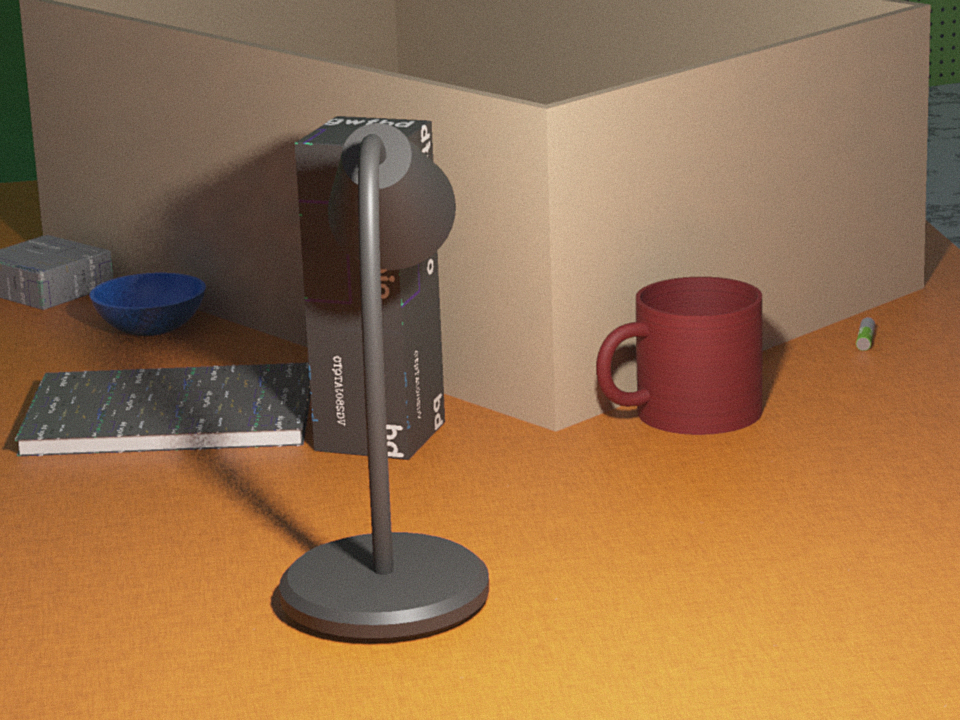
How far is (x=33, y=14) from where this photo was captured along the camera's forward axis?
6.520 ft

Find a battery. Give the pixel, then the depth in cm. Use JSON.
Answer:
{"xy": [865, 334], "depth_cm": 178.2}

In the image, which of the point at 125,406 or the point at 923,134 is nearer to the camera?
the point at 125,406

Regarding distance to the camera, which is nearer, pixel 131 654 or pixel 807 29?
pixel 131 654

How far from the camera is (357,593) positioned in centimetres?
138.4

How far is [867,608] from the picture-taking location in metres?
1.383

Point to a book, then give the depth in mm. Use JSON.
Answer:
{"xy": [167, 410], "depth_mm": 1685}

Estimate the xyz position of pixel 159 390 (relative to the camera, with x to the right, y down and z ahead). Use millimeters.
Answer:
(-222, 21, 1722)

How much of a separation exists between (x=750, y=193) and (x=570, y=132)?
0.194 metres

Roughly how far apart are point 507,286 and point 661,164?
0.437ft

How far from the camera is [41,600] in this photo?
143.4 cm

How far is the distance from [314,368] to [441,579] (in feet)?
0.861

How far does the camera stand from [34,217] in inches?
86.12

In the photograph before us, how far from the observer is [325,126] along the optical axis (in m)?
1.601

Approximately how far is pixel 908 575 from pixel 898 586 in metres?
0.016

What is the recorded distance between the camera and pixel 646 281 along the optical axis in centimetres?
168.4

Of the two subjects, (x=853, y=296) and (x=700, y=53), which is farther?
(x=700, y=53)

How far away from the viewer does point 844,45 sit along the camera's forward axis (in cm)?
177.6

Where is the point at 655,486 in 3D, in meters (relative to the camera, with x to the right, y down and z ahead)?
(0.110, 0.079, 1.559)
